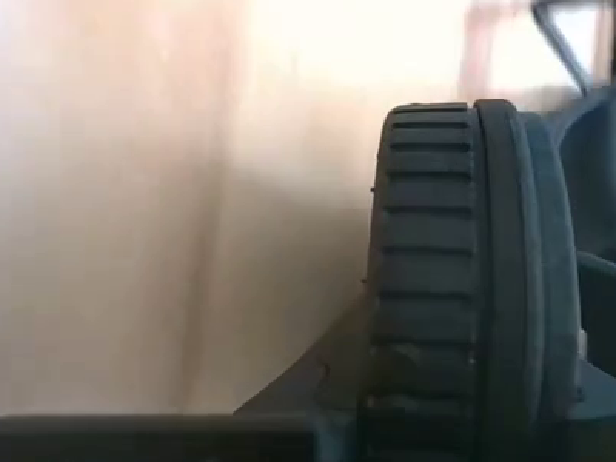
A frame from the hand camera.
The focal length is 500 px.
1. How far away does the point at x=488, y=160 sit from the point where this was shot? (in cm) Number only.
6.7
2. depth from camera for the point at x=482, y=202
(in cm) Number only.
6.6
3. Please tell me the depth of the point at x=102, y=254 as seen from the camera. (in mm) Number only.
106
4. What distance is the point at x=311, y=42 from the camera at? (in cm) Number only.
14.2
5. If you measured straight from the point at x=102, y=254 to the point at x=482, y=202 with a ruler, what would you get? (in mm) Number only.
76
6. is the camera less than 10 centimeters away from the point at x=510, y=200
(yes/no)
yes
